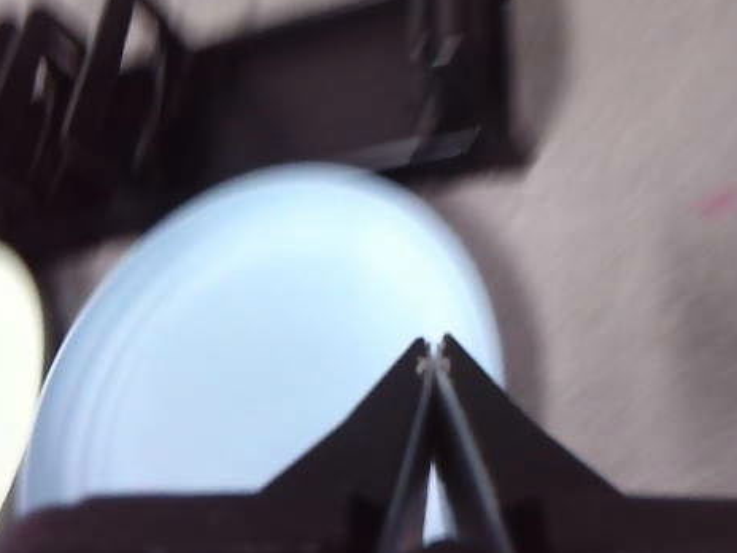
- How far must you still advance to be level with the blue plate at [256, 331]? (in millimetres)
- ~155 millimetres
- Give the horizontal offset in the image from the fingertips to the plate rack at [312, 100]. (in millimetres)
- 60 millimetres to the left
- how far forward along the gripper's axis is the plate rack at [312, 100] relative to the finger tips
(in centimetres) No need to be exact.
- ~24 centimetres
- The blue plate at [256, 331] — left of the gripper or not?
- yes
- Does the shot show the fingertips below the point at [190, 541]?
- no
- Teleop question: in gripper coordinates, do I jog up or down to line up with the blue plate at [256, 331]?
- down
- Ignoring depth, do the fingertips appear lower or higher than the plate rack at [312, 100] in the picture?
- lower
